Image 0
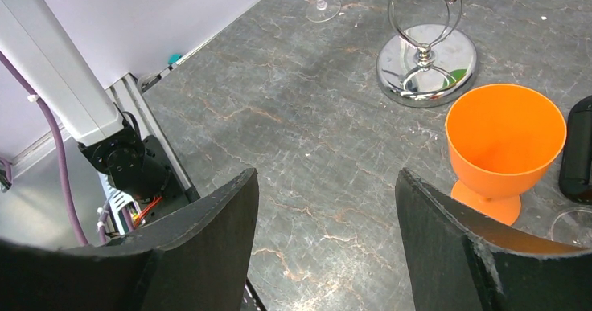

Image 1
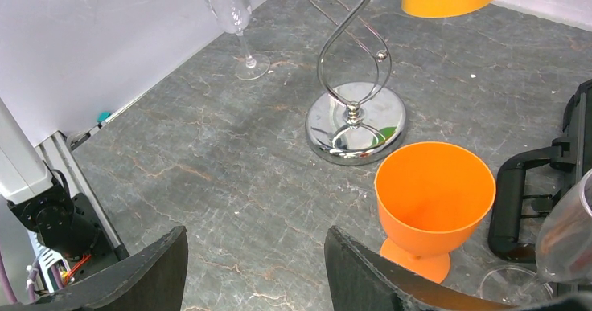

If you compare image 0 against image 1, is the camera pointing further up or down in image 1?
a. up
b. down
a

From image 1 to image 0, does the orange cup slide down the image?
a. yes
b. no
b

